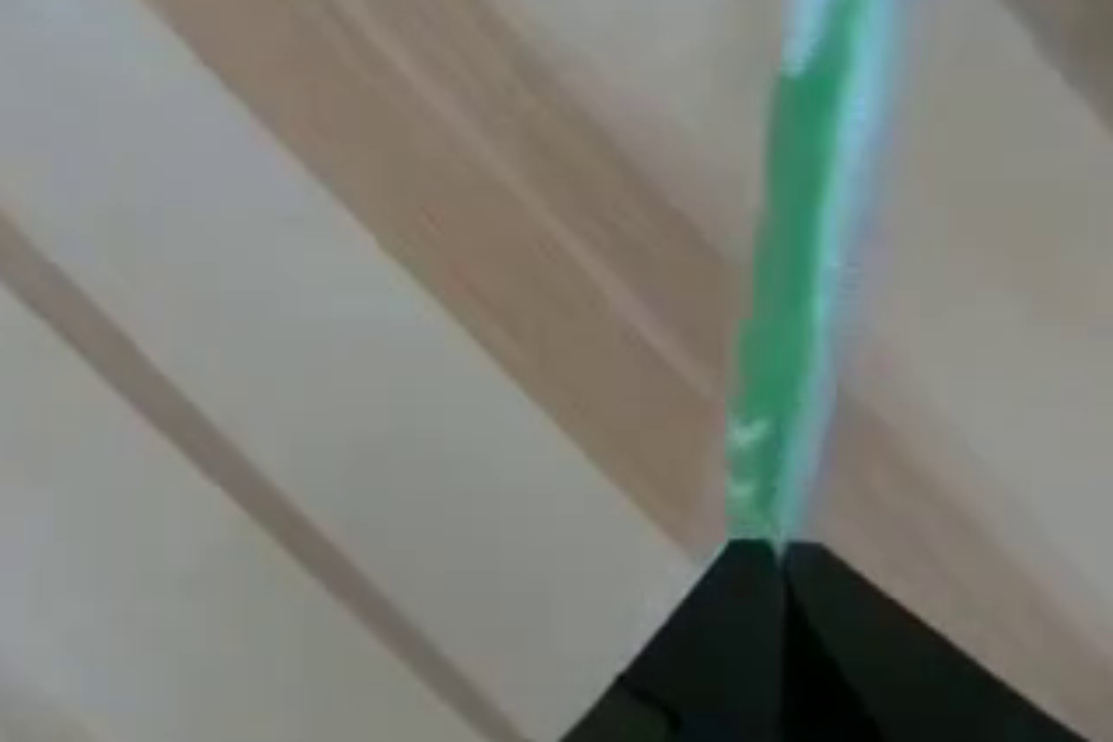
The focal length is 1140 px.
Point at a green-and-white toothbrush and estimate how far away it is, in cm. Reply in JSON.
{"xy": [796, 215], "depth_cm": 16.4}
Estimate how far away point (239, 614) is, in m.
0.171
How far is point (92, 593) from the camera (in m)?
0.170
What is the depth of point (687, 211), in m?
0.163
